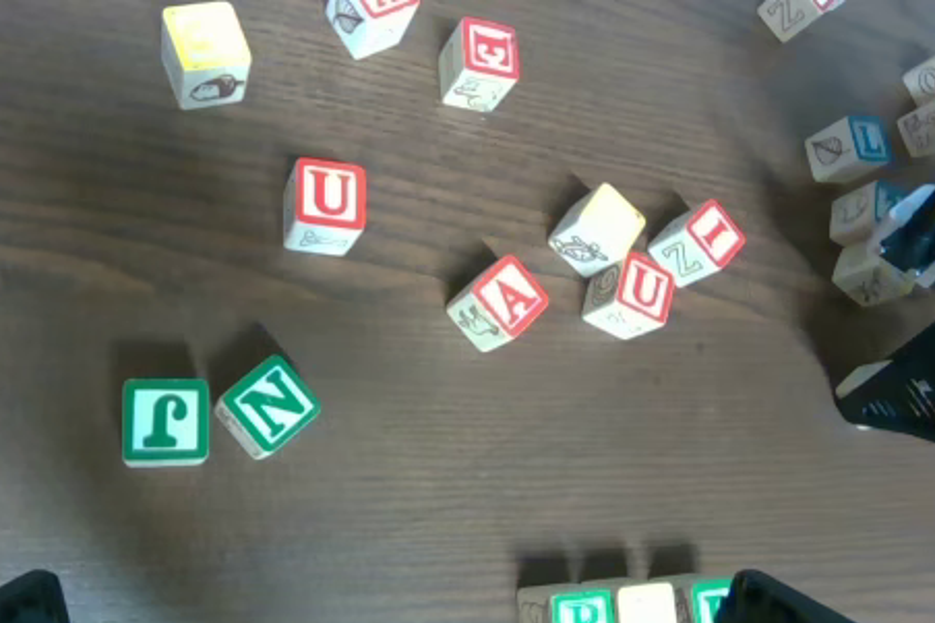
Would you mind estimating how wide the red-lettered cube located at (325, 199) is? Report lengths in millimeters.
34 mm.
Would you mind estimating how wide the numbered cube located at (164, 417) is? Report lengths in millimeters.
30 mm.
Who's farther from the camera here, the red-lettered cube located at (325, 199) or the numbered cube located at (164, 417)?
The red-lettered cube.
